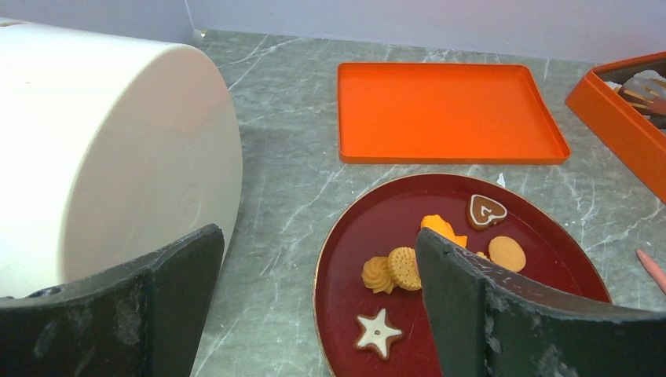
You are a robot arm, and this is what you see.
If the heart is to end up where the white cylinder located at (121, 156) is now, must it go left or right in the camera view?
Left
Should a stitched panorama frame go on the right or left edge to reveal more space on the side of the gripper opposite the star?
Left
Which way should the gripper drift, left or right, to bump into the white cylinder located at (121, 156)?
Left
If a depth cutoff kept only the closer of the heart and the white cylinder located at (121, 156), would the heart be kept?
No
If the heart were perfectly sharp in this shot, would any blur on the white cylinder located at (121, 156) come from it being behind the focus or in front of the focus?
In front of the focus
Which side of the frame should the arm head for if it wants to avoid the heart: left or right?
Left
